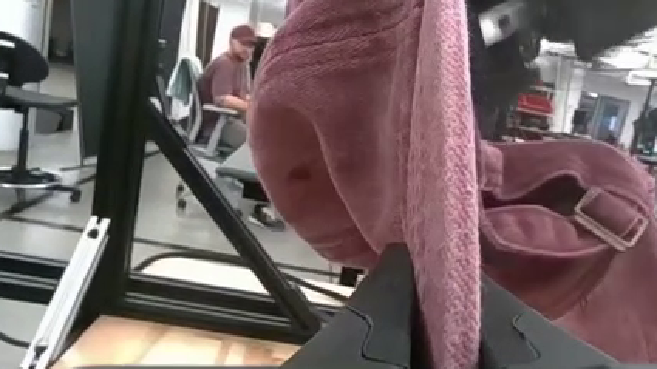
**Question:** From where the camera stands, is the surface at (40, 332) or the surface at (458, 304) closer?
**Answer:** the surface at (458, 304)

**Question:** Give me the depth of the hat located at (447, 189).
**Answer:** about 0.077 m

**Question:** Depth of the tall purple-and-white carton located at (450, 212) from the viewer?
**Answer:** tall purple-and-white carton not found

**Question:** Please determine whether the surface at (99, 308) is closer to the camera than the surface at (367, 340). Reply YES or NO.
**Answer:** NO

